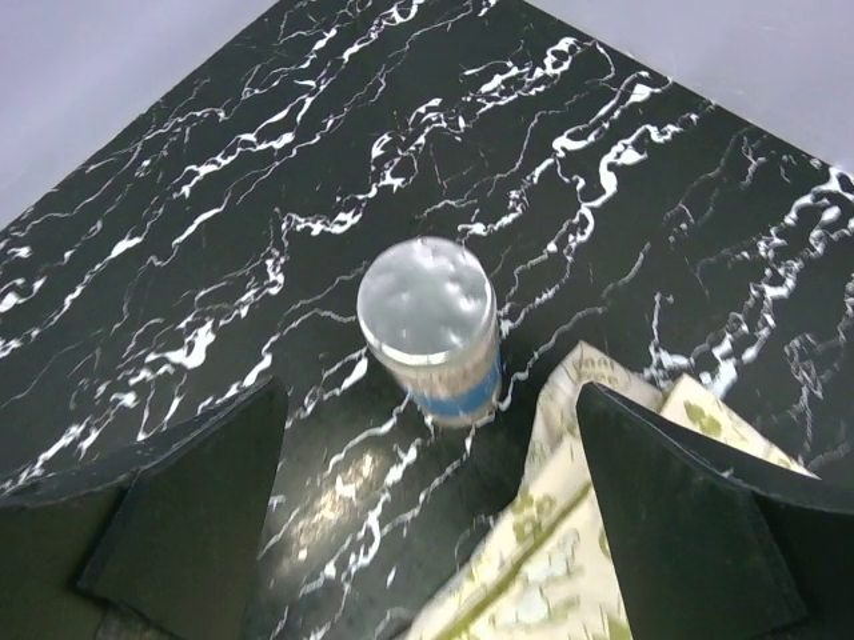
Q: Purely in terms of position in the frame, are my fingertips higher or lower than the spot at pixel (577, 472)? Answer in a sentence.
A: In the frame, the fingertips appear higher than the spot at pixel (577, 472).
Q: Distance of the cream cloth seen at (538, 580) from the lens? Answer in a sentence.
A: Relative to the camera, the cream cloth sits at a depth of 271 millimetres.
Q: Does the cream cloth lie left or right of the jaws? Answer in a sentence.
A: Aligning the TCP with the cream cloth requires a shift to the right.
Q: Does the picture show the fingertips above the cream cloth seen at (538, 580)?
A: Yes.
